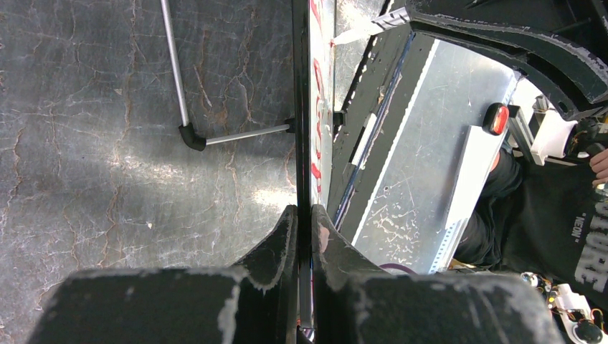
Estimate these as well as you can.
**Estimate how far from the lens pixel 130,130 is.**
Roughly 22.0 centimeters.

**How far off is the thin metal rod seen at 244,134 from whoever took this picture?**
Somewhere near 27.8 centimeters.

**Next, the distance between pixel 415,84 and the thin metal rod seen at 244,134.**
Somewhere around 27.7 centimeters.

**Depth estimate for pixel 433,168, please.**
About 55.8 centimeters from the camera.

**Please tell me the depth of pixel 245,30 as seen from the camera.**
Depth: 25.3 centimeters.

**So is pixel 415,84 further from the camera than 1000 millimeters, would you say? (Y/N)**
N.

